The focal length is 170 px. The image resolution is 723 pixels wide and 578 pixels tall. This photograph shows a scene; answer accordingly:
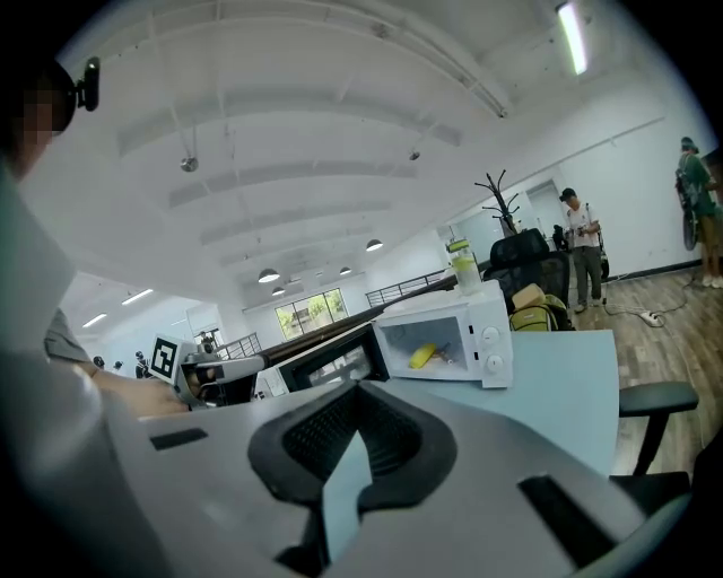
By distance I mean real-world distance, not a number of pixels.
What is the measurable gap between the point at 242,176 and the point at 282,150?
2.793 ft

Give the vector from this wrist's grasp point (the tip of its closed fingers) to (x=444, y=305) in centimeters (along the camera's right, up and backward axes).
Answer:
(23.0, 2.2, -33.0)

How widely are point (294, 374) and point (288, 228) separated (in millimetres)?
4781

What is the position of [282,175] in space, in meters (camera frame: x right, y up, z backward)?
(-1.485, 2.222, -2.647)

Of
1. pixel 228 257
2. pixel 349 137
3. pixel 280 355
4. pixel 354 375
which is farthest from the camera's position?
pixel 228 257

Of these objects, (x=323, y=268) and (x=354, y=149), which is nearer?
(x=354, y=149)

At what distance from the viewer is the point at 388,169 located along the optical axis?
137.53 inches

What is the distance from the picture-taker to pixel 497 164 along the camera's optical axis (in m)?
2.440

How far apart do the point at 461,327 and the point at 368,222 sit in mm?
6022

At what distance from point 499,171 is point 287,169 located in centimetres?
419.2

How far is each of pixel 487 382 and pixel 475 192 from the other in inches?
174.24

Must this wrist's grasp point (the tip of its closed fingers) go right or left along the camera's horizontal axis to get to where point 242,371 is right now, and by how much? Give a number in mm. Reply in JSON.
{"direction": "left", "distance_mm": 153}

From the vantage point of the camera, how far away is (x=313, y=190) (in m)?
3.368

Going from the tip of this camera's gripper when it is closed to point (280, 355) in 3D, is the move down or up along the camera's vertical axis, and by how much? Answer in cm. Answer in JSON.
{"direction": "down", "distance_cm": 20.8}

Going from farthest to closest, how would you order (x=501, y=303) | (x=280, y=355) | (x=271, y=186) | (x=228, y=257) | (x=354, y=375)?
(x=228, y=257), (x=271, y=186), (x=280, y=355), (x=354, y=375), (x=501, y=303)

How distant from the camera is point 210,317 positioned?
4027 mm

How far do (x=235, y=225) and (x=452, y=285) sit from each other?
4.459 meters

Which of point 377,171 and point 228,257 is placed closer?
point 377,171

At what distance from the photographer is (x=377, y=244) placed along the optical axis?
15.554 feet

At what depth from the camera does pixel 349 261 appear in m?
6.985

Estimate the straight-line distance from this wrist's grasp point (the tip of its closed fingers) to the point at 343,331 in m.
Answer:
0.697

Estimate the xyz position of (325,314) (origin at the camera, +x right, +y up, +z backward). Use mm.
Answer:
(-1368, -762, -6281)

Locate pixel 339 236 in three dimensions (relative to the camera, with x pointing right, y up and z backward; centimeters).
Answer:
(-79.2, 198.8, -567.8)

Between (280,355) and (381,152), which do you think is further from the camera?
(381,152)

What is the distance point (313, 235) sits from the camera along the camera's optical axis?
17.410 ft

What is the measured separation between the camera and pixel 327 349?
0.474 metres

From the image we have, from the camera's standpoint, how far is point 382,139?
2.508 m
